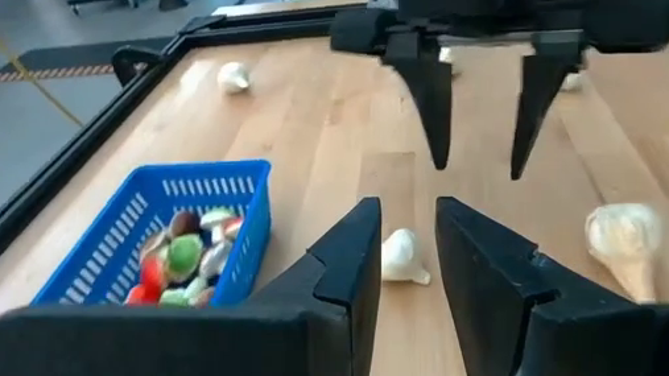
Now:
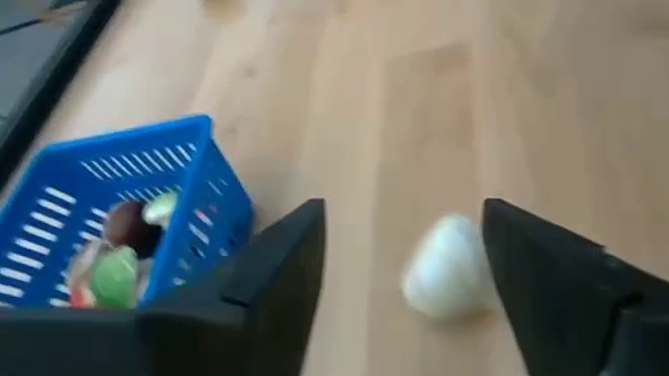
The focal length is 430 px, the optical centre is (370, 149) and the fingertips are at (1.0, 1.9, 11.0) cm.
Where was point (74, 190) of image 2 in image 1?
[150, 200]
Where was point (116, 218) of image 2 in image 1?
[180, 220]
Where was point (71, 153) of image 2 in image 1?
[159, 174]
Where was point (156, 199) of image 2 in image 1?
[208, 212]
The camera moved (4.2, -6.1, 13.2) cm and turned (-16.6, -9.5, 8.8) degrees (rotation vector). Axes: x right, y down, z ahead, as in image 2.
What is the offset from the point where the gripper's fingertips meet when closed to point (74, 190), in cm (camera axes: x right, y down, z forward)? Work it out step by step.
Match in image 1: (150, 200)
Lens distortion: small
With the camera's turn undone = (150, 200) rotated by (16.6, 9.5, -8.8) degrees = (234, 101)
Parallax in x = 234 - 74 = 160 px
Pixels from centre = 234 - 370 = -136 px
Depth = (focal length * move right - pixels from centre * move ahead) / parallax = (430 * 4.2 - (-136) * 13.2) / 160 = (1806 - (-1795.2)) / 160 = 3601.2 / 160 = 22.5 cm
Right of the camera ≈ -15.7 cm
Down from the camera ≈ 2.2 cm
From the fingertips = (right, down, depth) - fingertips = (-15.7, 2.2, 22.5) - (1.0, 1.9, 11.0) = (-16.7, 0.3, 11.5) cm
Would the fingertips close on that exact spot? no
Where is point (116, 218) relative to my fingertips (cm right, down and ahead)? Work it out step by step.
Match in image 1: (180, 220)
Lens distortion: small
With the camera's turn undone = (180, 220) rotated by (16.6, 9.5, -8.8) degrees = (265, 115)
Parallax in x = 265 - 116 = 149 px
Pixels from centre = 265 - 370 = -105 px
Depth = (focal length * move right - pixels from centre * move ahead) / parallax = (430 * 4.2 - (-105) * 13.2) / 149 = (1806 - (-1386)) / 149 = 3192 / 149 = 21.4 cm
Right of the camera = (x - centre x) * depth / focal length = (116 - 370) * 21.4 / 430 = -12.6 cm
Down from the camera = (y - centre y) * depth / focal length = (218 - 149) * 21.4 / 430 = 3.4 cm
From the fingertips = (right, down, depth) - fingertips = (-12.6, 3.4, 21.4) - (1.0, 1.9, 11.0) = (-13.6, 1.5, 10.4) cm
Would the fingertips close on that exact spot? no
